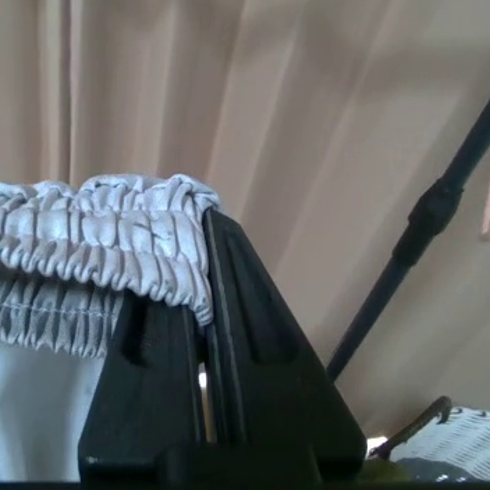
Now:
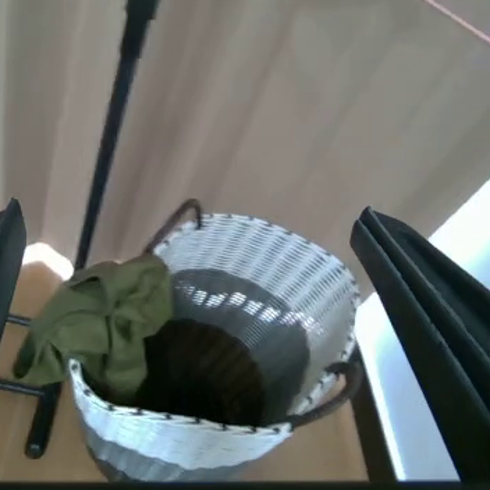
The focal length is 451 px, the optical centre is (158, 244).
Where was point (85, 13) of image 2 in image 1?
[319, 173]
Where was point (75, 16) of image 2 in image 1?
[308, 175]
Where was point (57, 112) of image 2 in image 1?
[272, 255]
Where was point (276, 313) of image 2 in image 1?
out of view
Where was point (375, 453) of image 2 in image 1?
out of view
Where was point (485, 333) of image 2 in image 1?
on the gripper
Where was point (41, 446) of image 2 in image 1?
out of view
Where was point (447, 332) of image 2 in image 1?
on the gripper
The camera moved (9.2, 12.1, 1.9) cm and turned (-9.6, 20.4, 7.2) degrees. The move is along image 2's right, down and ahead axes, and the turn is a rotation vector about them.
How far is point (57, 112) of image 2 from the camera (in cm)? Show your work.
Same point in image 1: (272, 255)
Lens distortion: small
Corrected for the turn = (272, 255) rotated by (9.6, -20.4, -7.2) degrees = (105, 175)
Disparity in y = 175 - 112 = 63 px
Pixels from centre = 175 - 244 = -69 px
Depth = (focal length * move down - pixels from centre * move ahead) / disparity = (451 * 12.1 - (-69) * 1.9) / 63 = (5457.1 - (-131.1)) / 63 = 5588.2 / 63 = 88.7 cm
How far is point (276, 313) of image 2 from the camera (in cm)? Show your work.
Same point in image 1: out of view, so can't triangulate
Depth ≈ 88.8 cm
